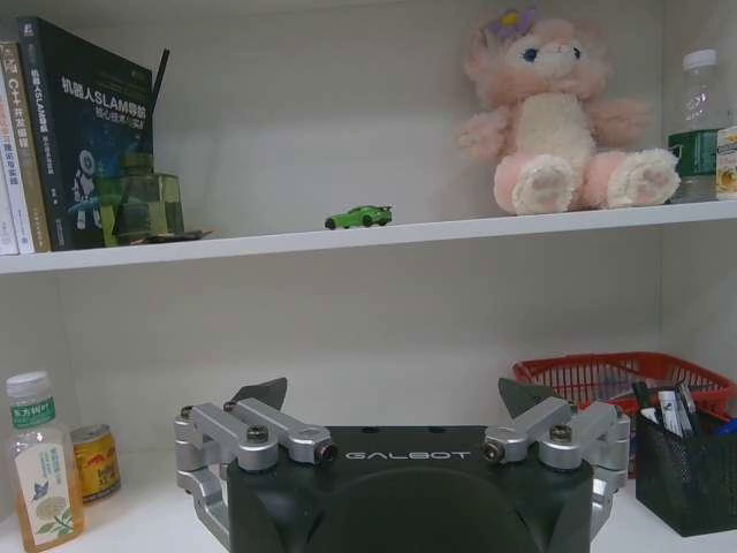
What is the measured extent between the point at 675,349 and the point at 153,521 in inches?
30.42

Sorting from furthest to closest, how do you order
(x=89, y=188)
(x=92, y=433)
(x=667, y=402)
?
1. (x=92, y=433)
2. (x=89, y=188)
3. (x=667, y=402)

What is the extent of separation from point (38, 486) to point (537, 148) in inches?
27.78

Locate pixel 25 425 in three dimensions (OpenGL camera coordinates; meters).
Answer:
(-0.397, -0.164, -0.520)

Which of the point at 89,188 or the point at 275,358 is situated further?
the point at 275,358

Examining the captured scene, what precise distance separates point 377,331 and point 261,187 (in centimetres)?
28.7

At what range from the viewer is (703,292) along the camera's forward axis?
0.619 m

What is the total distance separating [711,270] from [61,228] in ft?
2.683

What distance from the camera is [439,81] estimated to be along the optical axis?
0.672 m

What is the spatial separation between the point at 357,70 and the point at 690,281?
0.570m

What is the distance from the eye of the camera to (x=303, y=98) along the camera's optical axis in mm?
678

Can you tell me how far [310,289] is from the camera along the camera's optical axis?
0.718 meters

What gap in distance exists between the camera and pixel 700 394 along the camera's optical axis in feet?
1.772

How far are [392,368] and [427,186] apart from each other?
0.959 ft

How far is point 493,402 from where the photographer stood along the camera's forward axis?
737 millimetres

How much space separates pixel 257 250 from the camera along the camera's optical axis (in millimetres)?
474

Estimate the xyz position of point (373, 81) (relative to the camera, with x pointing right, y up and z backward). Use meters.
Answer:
(0.005, 0.301, -0.673)

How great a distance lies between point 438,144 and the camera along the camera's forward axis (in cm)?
68.5

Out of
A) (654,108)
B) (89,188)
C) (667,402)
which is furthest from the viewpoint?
(654,108)

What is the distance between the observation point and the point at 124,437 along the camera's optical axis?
2.484 feet

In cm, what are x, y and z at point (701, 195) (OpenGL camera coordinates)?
(40.3, 10.8, -54.8)

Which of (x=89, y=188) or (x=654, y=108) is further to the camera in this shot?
(x=654, y=108)

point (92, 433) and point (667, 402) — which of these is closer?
point (667, 402)
